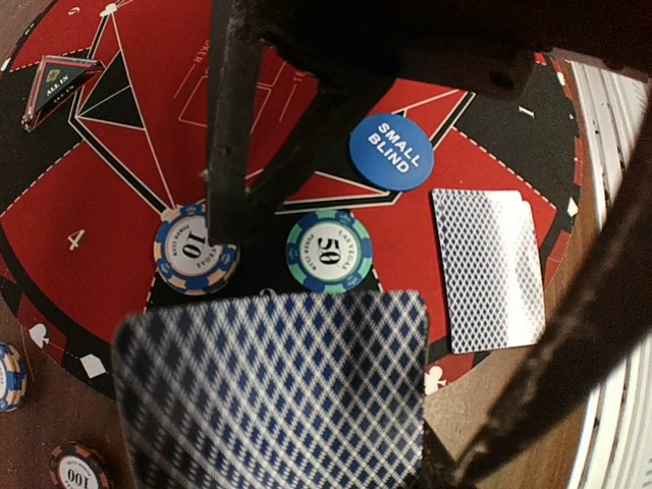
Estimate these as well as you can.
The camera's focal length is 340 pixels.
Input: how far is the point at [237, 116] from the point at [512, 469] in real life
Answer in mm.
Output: approx 220 mm
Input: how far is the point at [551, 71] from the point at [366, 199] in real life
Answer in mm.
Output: approx 216 mm
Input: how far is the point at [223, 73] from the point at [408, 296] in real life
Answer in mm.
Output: approx 71 mm
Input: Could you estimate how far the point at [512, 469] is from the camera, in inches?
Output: Estimated at 6.1 in.
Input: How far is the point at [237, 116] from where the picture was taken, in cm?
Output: 8.5 cm.
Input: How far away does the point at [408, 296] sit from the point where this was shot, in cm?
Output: Roughly 6.6 cm from the viewpoint.
